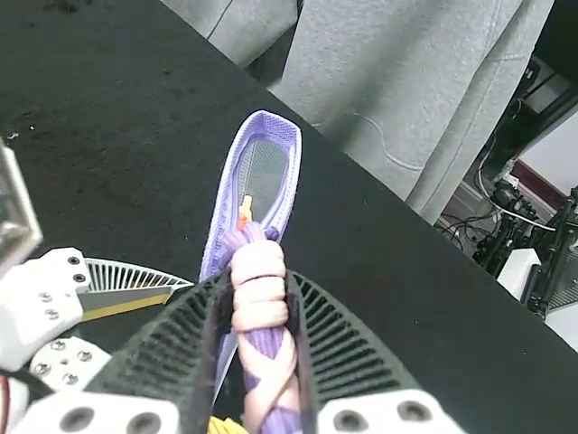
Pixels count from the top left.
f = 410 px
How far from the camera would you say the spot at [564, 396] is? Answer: Roughly 16.2 in.
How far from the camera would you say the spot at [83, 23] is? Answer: Roughly 19.4 in.
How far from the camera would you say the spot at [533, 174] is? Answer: Roughly 61.6 in.
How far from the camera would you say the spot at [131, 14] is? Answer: Roughly 20.5 in.
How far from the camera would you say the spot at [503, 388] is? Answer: Roughly 15.8 in.
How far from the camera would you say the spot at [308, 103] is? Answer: Roughly 23.9 in.
